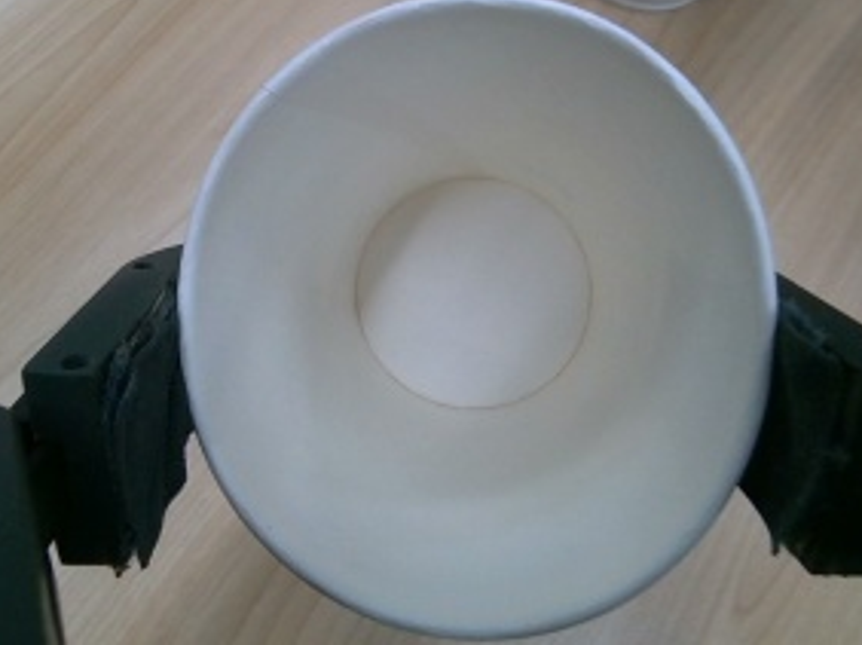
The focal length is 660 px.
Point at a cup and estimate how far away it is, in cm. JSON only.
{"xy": [478, 298], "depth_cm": 13.0}
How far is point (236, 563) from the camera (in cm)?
18.9
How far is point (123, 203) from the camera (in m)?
0.22
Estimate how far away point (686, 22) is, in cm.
26.0
